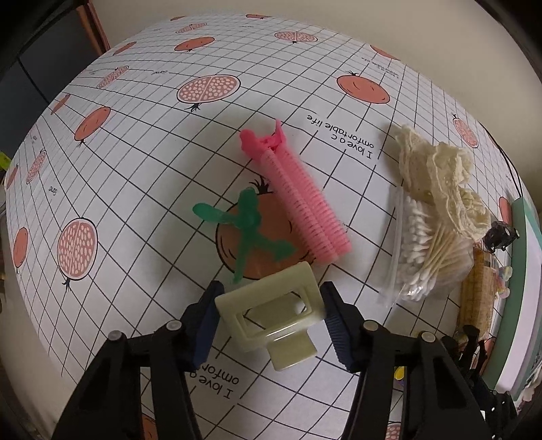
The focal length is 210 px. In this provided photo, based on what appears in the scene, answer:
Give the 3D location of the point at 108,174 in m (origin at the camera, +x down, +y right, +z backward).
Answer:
(-0.056, -0.154, -0.149)

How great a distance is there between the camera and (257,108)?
16.9 cm

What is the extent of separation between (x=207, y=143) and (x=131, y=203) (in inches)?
3.16

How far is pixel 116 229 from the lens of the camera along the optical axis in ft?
0.44

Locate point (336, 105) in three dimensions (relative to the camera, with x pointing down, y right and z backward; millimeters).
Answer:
(-130, 67, -175)

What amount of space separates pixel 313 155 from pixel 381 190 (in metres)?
0.06

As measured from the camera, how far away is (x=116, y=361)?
1.80 inches

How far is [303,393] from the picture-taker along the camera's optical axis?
0.350 ft

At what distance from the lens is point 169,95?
0.18 m

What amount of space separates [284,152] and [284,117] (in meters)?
0.07

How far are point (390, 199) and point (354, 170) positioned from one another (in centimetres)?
3.8

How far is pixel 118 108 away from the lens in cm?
17.8

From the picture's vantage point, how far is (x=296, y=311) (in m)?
0.10

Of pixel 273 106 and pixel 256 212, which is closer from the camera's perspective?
pixel 256 212

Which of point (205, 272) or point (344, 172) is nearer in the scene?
point (205, 272)

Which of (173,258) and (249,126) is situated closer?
(173,258)

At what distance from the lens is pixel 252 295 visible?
0.299 ft

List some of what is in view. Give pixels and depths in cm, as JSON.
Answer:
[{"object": "cream hair clip", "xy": [273, 306], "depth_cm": 10.0}]
